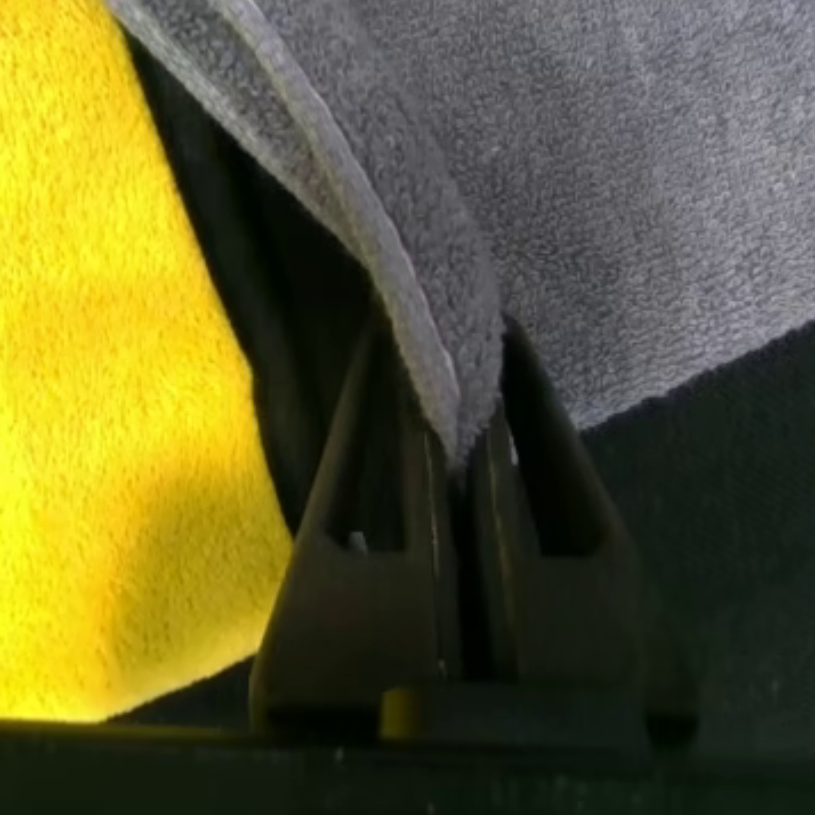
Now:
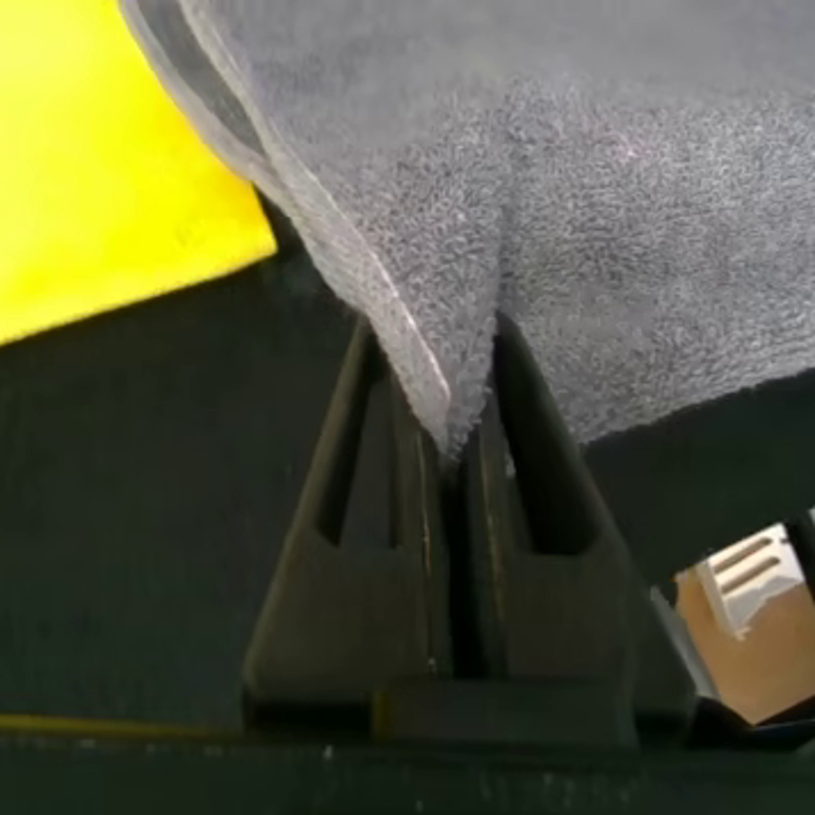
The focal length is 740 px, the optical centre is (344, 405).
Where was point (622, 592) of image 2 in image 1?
on the gripper
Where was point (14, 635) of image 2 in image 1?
out of view
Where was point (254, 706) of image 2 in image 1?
on the gripper
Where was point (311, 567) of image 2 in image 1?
on the gripper
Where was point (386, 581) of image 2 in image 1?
on the gripper
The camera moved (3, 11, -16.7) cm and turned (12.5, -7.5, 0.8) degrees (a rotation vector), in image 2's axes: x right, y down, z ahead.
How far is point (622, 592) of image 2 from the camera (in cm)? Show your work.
In image 1: it moves with the camera, so can't triangulate
Depth by eye ≈ 7.8 cm
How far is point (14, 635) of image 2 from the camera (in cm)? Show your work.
In image 1: out of view, so can't triangulate
Depth by eye ≈ 26.3 cm
